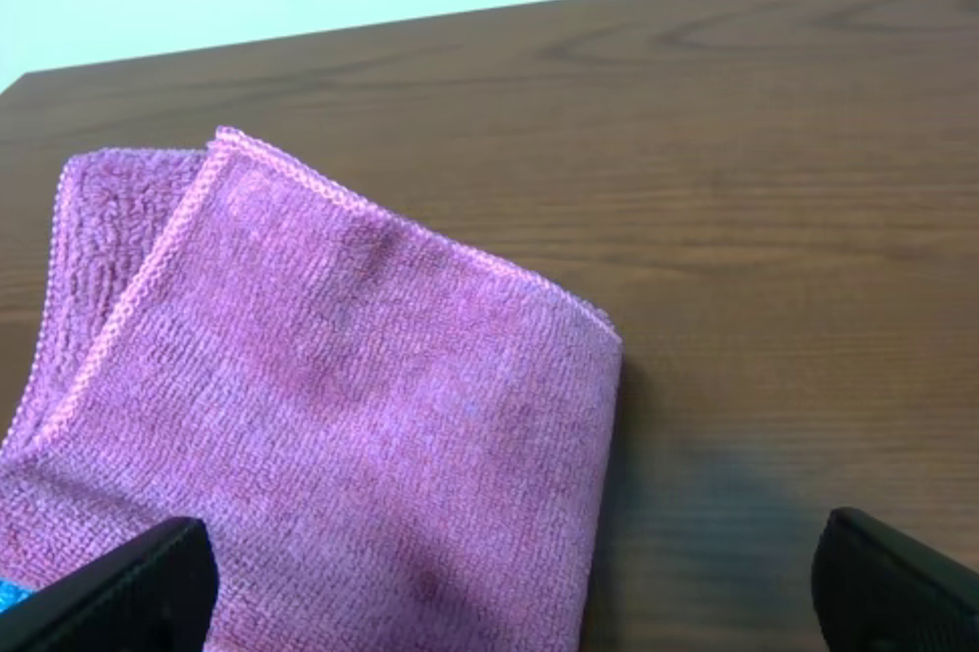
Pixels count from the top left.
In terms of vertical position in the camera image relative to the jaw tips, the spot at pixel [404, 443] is further up.
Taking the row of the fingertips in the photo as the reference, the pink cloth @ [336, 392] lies above it.
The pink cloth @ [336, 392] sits 9 cm from the gripper's fingertips.
